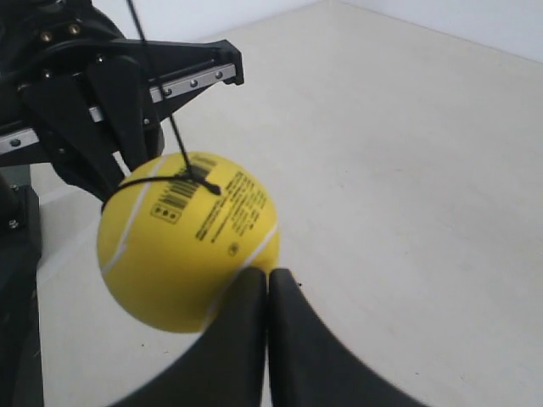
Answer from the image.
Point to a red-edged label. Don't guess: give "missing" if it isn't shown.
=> missing
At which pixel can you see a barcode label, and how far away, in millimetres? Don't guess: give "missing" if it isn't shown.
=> (175, 198), 118 mm
